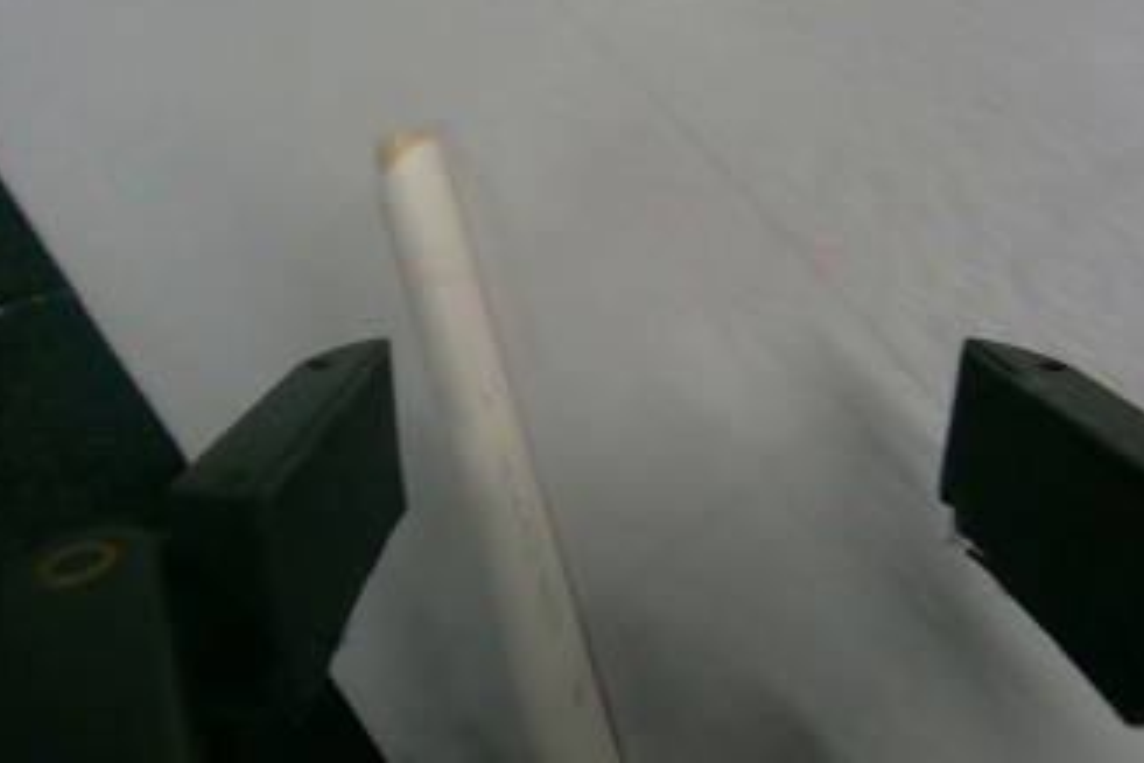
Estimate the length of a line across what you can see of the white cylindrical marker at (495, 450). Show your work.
Actual size ≈ 1.3 cm
Edge pixels: (455, 462), (523, 443)
Size in pixels = √((523 − 455)² + (462 − 443)²) = 71 px
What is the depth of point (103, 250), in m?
0.15
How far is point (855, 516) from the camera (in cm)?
12.1
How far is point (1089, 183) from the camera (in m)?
0.12
